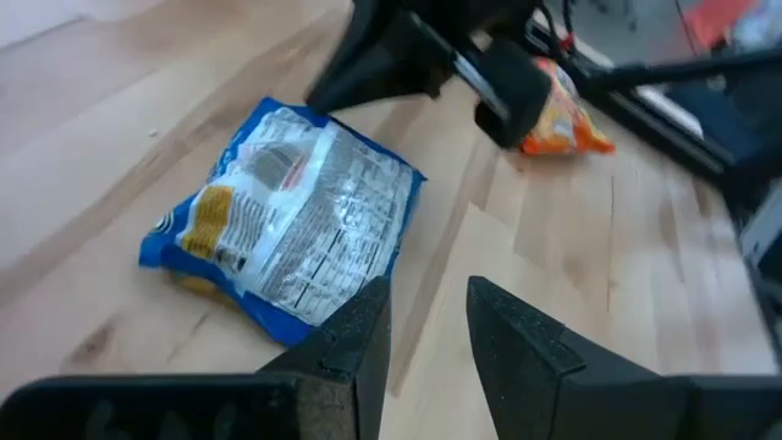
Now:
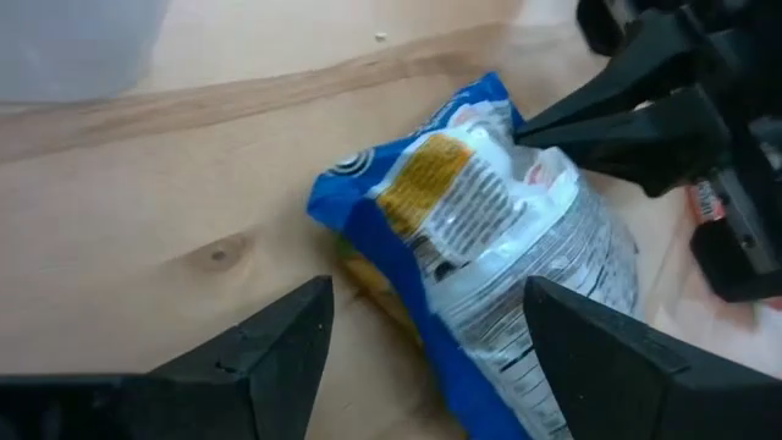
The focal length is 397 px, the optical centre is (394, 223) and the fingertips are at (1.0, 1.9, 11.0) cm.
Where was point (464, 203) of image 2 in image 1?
[241, 221]
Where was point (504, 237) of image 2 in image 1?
[268, 231]
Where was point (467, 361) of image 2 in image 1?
[276, 309]
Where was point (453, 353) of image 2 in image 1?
[267, 308]
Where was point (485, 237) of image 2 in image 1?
[258, 236]
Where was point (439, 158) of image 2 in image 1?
[213, 202]
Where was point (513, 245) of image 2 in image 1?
[274, 234]
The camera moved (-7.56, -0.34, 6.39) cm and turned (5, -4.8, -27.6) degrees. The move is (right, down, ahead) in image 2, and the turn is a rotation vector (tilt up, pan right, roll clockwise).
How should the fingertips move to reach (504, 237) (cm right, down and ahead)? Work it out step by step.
Match in image 1: (268, 231)
Lens distortion: small
Corrected for the turn = (268, 231) rotated by (-5, 4.8, 27.6) degrees = (305, 214)
Disparity in x = 305 - 504 = -199 px
Pixels from centre = 305 - 394 = -89 px
Depth = (focal length · move right - pixels from centre · move ahead) / disparity = (397 · (-7.56) - (-89) · 6.39) / (-199) = (-3001.32 - (-568.71)) / (-199) = -2432.61 / (-199) = 12.2 cm
Right of the camera = (x - centre x) · depth / focal length = (504 - 394) · 12.2 / 397 = 3.4 cm
Down from the camera = (y - centre y) · depth / focal length = (237 - 223) · 12.2 / 397 = 0.4 cm
Offset = (right, down, depth) - fingertips = (3.4, 0.4, 12.2) - (1.0, 1.9, 11.0) = (2.4, -1.5, 1.2) cm
Between the fingers? no
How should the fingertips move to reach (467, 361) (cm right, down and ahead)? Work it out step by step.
Match in image 1: (276, 309)
Lens distortion: small
Corrected for the turn = (276, 309) rotated by (-5, 4.8, 27.6) degrees = (275, 285)
Disparity in x = 275 - 467 = -192 px
Pixels from centre = 275 - 394 = -119 px
Depth = (focal length · move right - pixels from centre · move ahead) / disparity = (397 · (-7.56) - (-119) · 6.39) / (-192) = (-3001.32 - (-760.41)) / (-192) = -2240.91 / (-192) = 11.7 cm
Right of the camera = (x - centre x) · depth / focal length = (467 - 394) · 11.7 / 397 = 2.2 cm
Down from the camera = (y - centre y) · depth / focal length = (361 - 223) · 11.7 / 397 = 4.1 cm
Offset = (right, down, depth) - fingertips = (2.2, 4.1, 11.7) - (1.0, 1.9, 11.0) = (1.2, 2.2, 0.7) cm
Between the fingers? no
